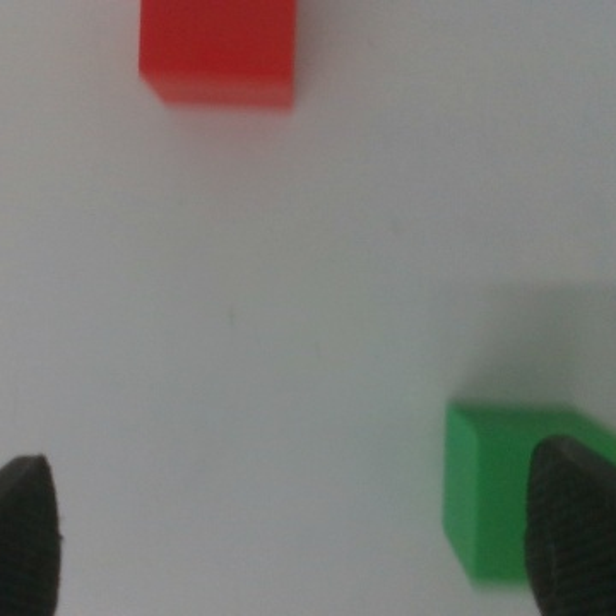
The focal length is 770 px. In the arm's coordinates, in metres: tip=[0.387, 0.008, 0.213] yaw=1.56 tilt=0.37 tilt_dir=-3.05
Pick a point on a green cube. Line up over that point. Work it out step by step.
Green cube: pixel (497, 433)
Where the gripper would land: (309, 372)
Offset right in the image ≈ 0.062 m
Offset up in the image ≈ -0.019 m
Image right, in the arm's axes = (cos(yaw), sin(yaw)) = (cos(1.56), sin(1.56)) = (0.011, 1.000)
Image up, in the arm's axes = (-sin(yaw), cos(yaw)) = (-1.000, 0.011)
Move = offset right * image right + offset up * image up = 0.062 * (0.011, 1.000) + (-0.019) * (-1.000, 0.011) = (0.020, 0.062) m
Goal = tip + move = (0.387, 0.008) + (0.020, 0.062) = (0.407, 0.070) m
Length of the move = sqrt(0.020^2 + 0.062^2) = 0.065 m
Lined up before the move (within 0.02 m)? 0.065 >= 0.02, so no
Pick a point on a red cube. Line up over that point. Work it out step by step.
Red cube: pixel (214, 41)
Where the gripper would land: (309, 372)
Offset right in the image ≈ -0.026 m
Offset up in the image ≈ 0.113 m
Image right, in the arm's axes = (cos(yaw), sin(yaw)) = (cos(1.56), sin(1.56)) = (0.011, 1.000)
Image up, in the arm's axes = (-sin(yaw), cos(yaw)) = (-1.000, 0.011)
Move = offset right * image right + offset up * image up = -0.026 * (0.011, 1.000) + 0.113 * (-1.000, 0.011) = (-0.113, -0.025) m
Goal = tip + move = (0.387, 0.008) + (-0.113, -0.025) = (0.274, -0.017) m
Length of the move = sqrt((-0.113)^2 + (-0.025)^2) = 0.116 m
Lined up before the move (within 0.02 m)? 0.116 >= 0.02, so no
